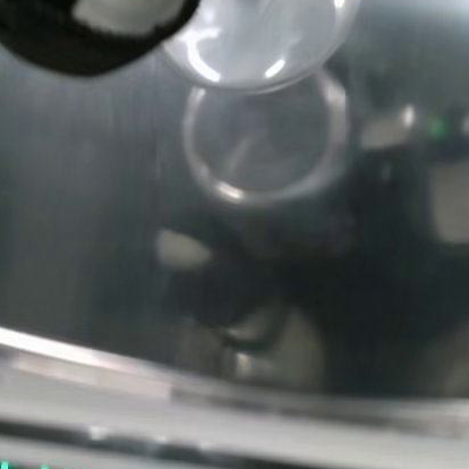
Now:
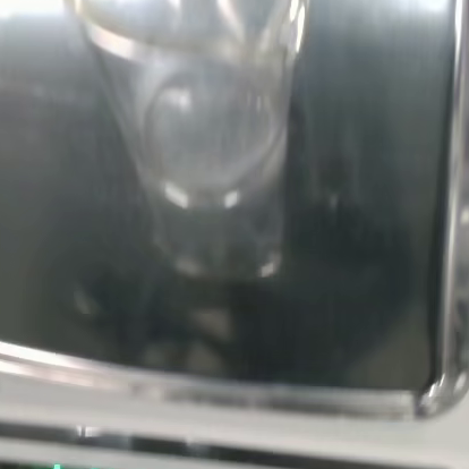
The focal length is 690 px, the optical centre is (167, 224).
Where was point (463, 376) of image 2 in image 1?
out of view
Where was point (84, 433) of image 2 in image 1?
[95, 436]
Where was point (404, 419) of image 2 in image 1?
out of view
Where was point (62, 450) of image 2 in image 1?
[73, 454]
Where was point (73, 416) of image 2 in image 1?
[83, 416]
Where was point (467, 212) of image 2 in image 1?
out of view
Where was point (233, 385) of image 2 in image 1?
[266, 388]
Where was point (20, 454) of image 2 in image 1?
[26, 457]
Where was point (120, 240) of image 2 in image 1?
[140, 220]
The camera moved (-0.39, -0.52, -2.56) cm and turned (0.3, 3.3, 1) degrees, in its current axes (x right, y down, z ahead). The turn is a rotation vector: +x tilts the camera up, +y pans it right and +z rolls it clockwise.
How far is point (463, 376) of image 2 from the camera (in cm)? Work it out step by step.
Match in image 1: out of view, so can't triangulate
Estimated depth ≈ 18.3 cm
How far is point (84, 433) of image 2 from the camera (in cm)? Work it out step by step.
Match in image 1: (95, 436)
Lens distortion: small
Without the rotation = (95, 436) rotated by (-0.3, -3.3, -1) degrees = (58, 443)
Parallax in x = 58 − 84 = -26 px
Pixels from centre = 58 − 167 = -109 px
Depth = (focal length × move right − pixels from centre × move ahead) ÷ parallax = (690 × (-0.39) − (-109) × (-2.56)) ÷ (-26) = (-269.1 − 279.04) ÷ (-26) = -548.14 ÷ (-26) = 21.1 cm
